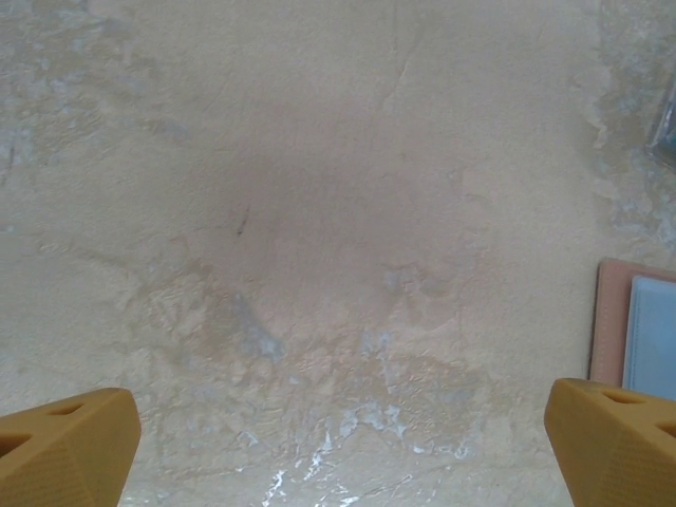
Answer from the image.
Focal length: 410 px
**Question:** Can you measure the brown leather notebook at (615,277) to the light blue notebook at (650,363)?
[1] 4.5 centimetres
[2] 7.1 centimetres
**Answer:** [1]

